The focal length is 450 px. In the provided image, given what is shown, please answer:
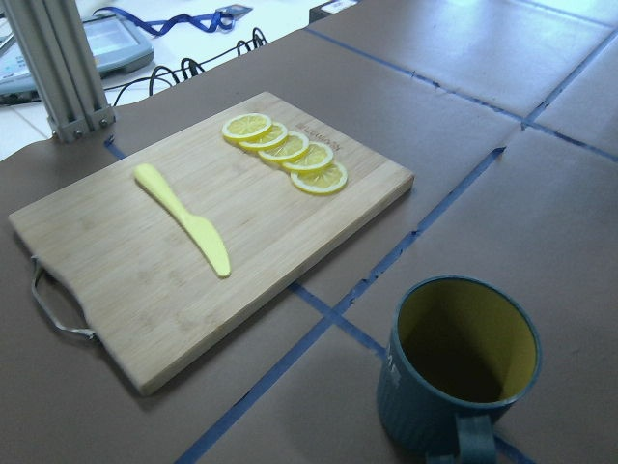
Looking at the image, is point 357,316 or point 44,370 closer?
point 44,370

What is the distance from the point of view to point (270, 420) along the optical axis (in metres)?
0.299

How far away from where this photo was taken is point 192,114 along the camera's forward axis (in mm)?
606

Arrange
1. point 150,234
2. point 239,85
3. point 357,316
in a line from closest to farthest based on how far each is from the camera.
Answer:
1. point 357,316
2. point 150,234
3. point 239,85

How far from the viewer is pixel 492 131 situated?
0.611m

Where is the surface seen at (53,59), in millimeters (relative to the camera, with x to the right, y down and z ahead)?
(-270, -185, 473)

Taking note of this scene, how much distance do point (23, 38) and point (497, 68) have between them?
0.702 m

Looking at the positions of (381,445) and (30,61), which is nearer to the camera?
(381,445)

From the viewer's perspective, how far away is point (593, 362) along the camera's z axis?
34.5 centimetres

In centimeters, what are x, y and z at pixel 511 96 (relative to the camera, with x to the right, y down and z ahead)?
(31.5, -21.6, 70.0)

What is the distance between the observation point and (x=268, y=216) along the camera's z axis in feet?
1.413

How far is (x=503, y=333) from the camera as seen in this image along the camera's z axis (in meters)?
0.271

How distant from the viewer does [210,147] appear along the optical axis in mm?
513

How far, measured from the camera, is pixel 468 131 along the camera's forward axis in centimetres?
60.8

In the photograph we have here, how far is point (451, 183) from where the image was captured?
20.37 inches

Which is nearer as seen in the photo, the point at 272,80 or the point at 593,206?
the point at 593,206

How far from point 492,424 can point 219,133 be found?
421 millimetres

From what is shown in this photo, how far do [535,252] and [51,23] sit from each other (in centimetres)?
53.6

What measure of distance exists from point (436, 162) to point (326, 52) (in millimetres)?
364

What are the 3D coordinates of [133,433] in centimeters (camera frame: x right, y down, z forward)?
(-11.2, 12.7, 28.6)

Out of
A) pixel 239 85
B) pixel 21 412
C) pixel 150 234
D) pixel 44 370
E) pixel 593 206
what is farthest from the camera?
pixel 239 85

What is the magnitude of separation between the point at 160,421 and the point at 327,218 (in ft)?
0.747

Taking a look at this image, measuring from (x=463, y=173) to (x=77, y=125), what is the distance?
1.511ft
